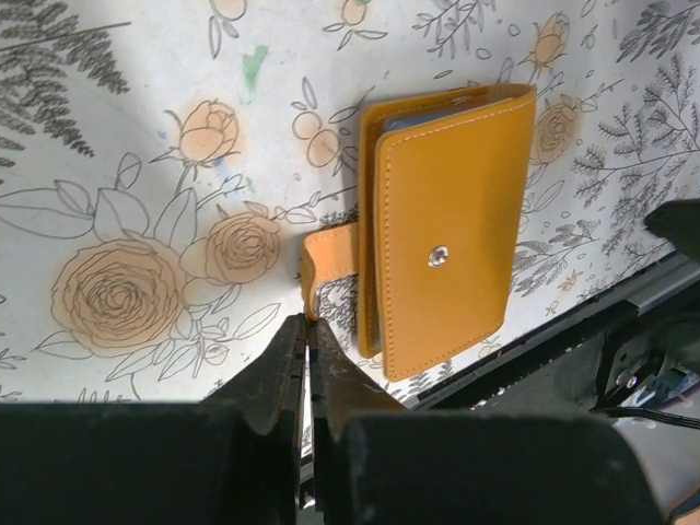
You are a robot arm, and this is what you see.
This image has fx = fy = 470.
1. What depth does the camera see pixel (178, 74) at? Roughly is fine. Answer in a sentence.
Pixel (178, 74) lies at roughly 12 cm from the camera.
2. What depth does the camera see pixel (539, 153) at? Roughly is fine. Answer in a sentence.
Pixel (539, 153) lies at roughly 21 cm from the camera.
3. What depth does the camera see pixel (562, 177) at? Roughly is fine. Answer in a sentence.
Pixel (562, 177) lies at roughly 23 cm from the camera.
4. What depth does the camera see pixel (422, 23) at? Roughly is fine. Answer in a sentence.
Pixel (422, 23) lies at roughly 16 cm from the camera.
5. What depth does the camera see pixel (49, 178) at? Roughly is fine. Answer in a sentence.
Pixel (49, 178) lies at roughly 12 cm from the camera.
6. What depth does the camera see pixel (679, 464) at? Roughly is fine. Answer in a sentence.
Pixel (679, 464) lies at roughly 55 cm from the camera.
